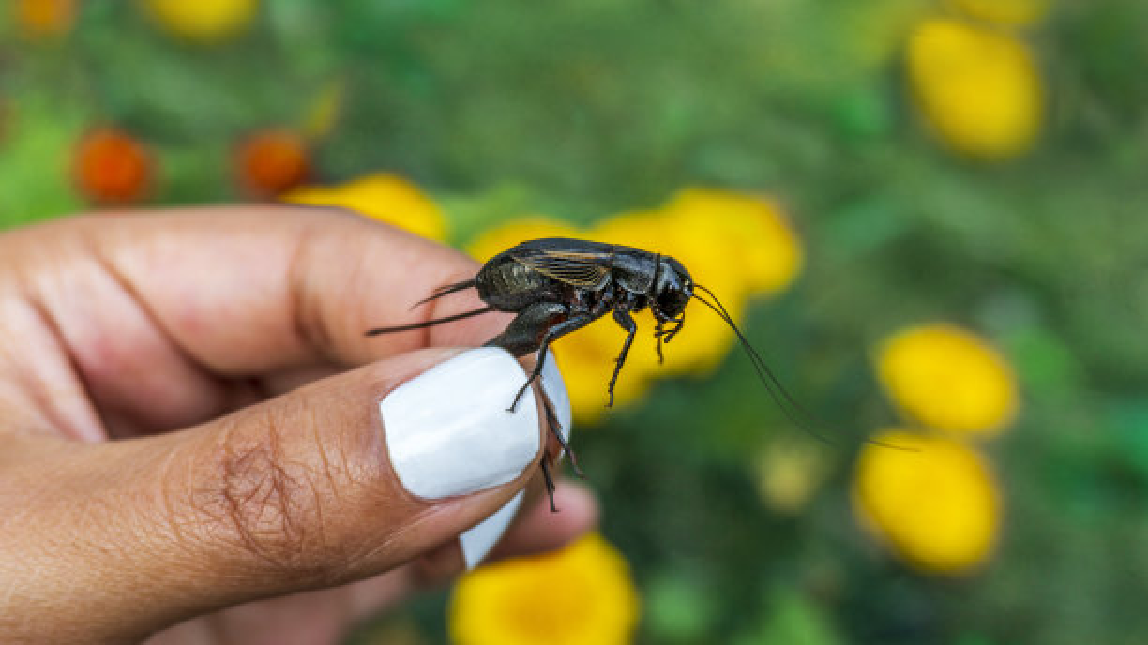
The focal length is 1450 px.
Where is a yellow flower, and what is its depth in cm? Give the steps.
Position in the image: (379, 203)
Opposite edges: (289, 192), (445, 218)
Apparent span = sqrt((445 - 289)**2 + (218 - 192)**2) = 158 px
Physical span ~ 4.2 cm
Distance from the camera = focal length * physical span / apparent span = 1450 * 4.2 / 158 = 38.5 cm
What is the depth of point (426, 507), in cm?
27.3
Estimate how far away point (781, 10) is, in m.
0.52
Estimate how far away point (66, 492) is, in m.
0.28
